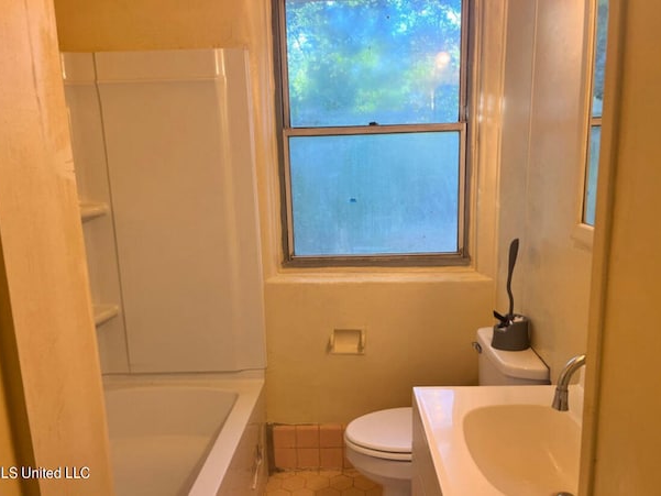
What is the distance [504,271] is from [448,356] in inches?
17.8

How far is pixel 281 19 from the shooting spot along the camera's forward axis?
1.95 m

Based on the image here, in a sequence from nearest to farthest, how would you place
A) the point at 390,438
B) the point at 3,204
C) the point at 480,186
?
the point at 3,204
the point at 390,438
the point at 480,186

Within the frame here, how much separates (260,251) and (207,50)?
0.82 metres

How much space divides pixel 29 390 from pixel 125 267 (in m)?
1.58

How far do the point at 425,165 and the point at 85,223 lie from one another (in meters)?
1.47

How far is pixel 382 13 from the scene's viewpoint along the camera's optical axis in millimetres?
1924

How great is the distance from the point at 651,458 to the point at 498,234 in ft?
5.16

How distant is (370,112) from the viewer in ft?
6.54

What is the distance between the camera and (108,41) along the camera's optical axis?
72.7 inches

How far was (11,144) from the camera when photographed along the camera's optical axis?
473 mm

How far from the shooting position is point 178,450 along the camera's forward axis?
77.1 inches

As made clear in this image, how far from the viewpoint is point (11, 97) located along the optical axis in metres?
0.48

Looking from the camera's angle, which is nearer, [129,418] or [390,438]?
[390,438]

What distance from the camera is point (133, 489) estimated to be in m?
1.83

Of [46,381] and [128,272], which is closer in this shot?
[46,381]

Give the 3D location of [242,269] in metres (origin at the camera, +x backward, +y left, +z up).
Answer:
(-1.96, 0.37, -0.09)

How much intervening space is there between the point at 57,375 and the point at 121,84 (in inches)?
63.0

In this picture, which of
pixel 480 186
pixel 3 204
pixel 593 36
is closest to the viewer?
pixel 3 204

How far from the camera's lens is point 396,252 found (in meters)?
2.10

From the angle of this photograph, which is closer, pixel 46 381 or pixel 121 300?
pixel 46 381

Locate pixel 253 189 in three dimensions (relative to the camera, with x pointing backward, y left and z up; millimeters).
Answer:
(-1894, 315, 239)

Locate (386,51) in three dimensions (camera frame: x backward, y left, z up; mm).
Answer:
(-1941, -237, 831)
